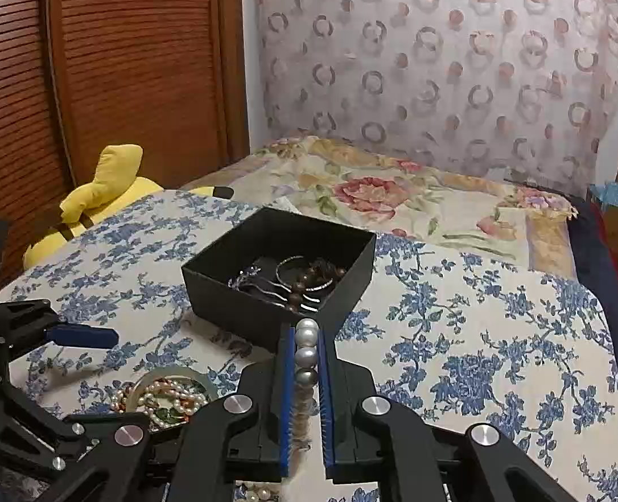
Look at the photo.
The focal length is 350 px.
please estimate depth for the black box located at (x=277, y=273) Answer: 345 millimeters.
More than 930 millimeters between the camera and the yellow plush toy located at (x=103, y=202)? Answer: No.
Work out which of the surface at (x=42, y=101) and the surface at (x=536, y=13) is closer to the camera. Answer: The surface at (x=42, y=101).
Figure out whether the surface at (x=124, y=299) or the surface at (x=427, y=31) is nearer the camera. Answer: The surface at (x=124, y=299).
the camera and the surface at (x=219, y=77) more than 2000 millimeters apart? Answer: No.
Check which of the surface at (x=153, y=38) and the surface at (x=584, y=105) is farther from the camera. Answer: The surface at (x=584, y=105).
